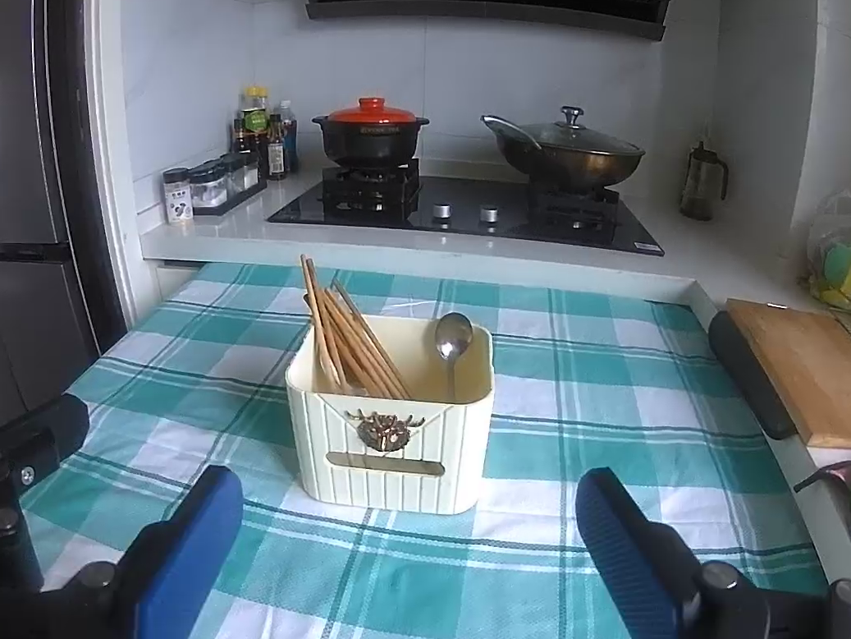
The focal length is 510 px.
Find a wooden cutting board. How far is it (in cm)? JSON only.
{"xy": [836, 398], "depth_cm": 42.0}
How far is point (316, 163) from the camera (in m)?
1.37
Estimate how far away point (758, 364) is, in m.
0.52
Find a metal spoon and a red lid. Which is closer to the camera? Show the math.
Metal spoon: pixel (454, 331), depth ≈ 46.4 cm
Red lid: pixel (372, 109), depth ≈ 99.1 cm
Depths: 46.4 < 99.1
Answer: metal spoon
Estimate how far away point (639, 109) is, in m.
1.13
